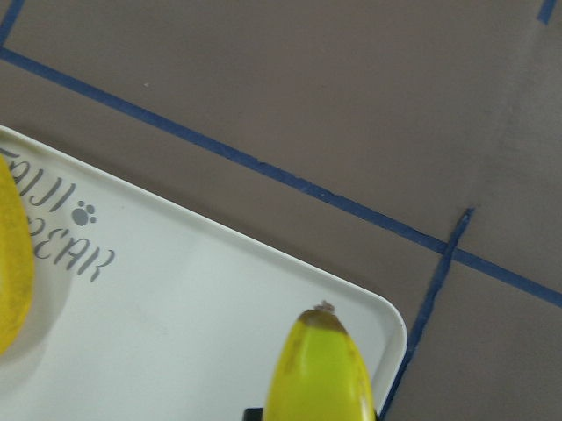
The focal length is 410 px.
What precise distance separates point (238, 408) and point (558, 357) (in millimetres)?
254

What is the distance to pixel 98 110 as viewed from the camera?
1.091ft

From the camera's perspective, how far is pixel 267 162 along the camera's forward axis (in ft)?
1.079

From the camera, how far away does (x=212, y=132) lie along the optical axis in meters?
0.331

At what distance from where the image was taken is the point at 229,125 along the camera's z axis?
33.1 centimetres

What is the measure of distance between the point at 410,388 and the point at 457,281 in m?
0.091

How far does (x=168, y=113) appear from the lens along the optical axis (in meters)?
0.332

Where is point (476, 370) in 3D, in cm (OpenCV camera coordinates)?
(15.3, 12.4, 31.9)

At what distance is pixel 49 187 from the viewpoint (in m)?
0.328

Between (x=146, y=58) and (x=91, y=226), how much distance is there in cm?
14.4

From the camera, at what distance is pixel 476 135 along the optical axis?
329mm

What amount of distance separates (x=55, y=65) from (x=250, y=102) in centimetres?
16.4

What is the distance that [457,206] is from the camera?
326 mm

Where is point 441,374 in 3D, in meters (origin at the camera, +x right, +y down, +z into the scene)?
(0.125, 0.127, 0.319)

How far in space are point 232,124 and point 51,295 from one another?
0.649 feet

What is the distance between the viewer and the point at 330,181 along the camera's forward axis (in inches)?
12.90

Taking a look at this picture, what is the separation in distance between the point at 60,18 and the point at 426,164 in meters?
0.324

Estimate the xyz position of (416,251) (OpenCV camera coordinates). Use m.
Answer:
(0.107, 0.031, 0.324)
